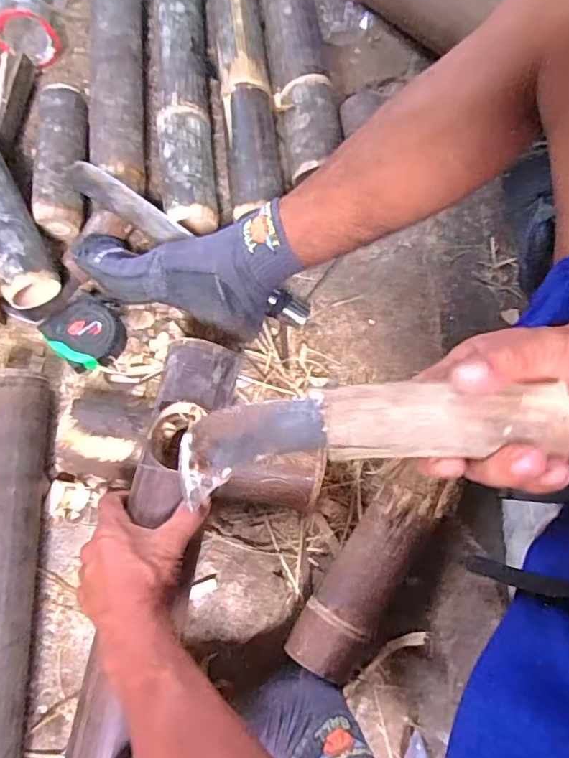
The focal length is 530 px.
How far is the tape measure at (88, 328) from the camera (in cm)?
62.0
